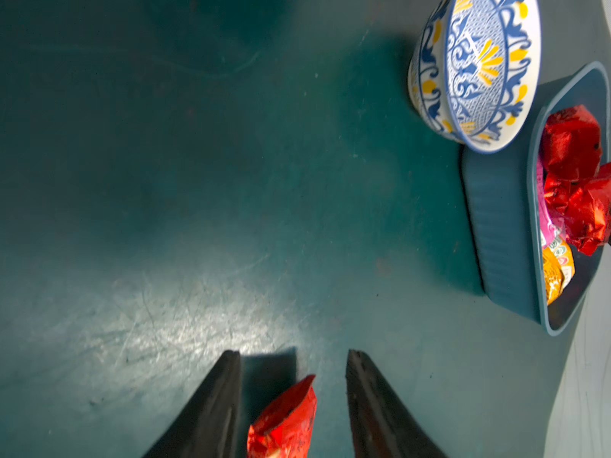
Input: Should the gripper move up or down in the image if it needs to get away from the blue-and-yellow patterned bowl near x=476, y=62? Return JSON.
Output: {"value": "down"}
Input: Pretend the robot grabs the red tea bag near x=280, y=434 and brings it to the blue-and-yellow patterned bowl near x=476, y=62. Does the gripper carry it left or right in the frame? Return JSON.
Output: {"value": "right"}
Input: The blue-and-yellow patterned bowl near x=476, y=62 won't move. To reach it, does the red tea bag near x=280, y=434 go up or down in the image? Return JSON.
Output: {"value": "up"}
